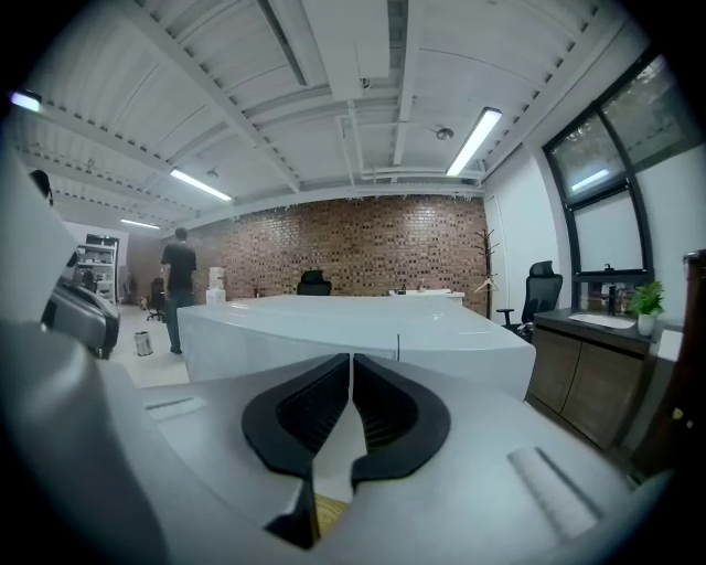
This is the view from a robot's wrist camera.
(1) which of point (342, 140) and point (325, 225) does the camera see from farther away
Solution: point (325, 225)
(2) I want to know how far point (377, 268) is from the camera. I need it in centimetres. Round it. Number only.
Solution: 280
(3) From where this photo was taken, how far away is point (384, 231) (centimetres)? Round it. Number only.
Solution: 279
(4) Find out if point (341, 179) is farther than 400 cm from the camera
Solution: no
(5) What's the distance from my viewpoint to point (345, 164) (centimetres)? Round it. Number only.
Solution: 253
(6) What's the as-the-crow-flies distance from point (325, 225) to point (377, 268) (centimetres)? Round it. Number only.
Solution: 122
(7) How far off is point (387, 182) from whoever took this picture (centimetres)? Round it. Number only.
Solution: 280
